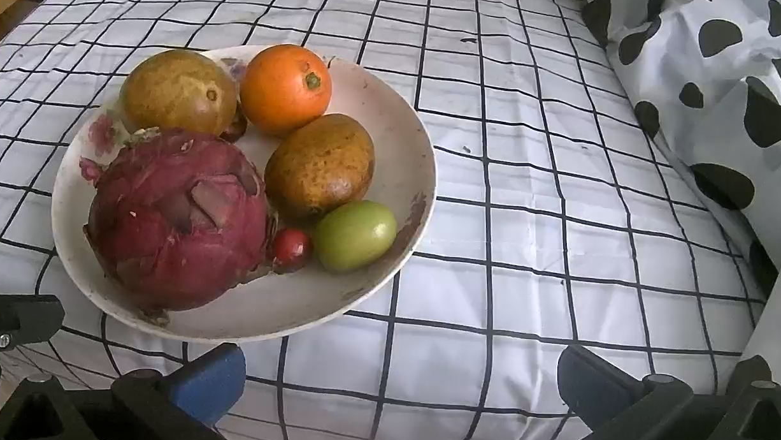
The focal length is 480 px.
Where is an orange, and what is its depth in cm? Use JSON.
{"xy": [285, 89], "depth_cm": 23.6}
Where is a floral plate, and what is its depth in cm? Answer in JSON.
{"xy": [409, 146], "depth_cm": 25.2}
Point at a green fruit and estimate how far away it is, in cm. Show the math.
Pixel: (355, 234)
Endpoints: (312, 253), (395, 218)
Apparent span = sqrt((395 - 312)^2 + (253 - 218)^2) = 90 px
Physical span: about 4.0 cm
Distance = focal length * physical span / apparent span = 480 * 4.0 / 90 = 21.3 cm
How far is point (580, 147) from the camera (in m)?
0.313
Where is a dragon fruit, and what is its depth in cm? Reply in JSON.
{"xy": [180, 217], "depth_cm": 15.4}
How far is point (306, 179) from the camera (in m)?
0.210
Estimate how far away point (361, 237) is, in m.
0.203
